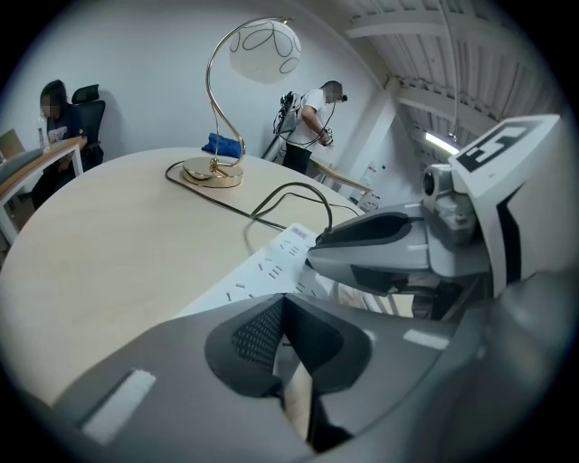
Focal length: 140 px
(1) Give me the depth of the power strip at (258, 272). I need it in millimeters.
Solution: The power strip at (258, 272) lies at roughly 119 millimeters from the camera.
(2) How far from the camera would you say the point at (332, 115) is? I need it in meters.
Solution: Looking through the camera, the point at (332, 115) is about 1.456 meters away.
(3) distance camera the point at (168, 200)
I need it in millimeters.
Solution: The range from the camera to the point at (168, 200) is 177 millimeters.
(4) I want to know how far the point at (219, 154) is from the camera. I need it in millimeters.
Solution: The point at (219, 154) is at a depth of 434 millimeters.
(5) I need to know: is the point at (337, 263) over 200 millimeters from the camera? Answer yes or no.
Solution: No
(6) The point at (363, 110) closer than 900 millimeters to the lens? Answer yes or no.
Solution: No
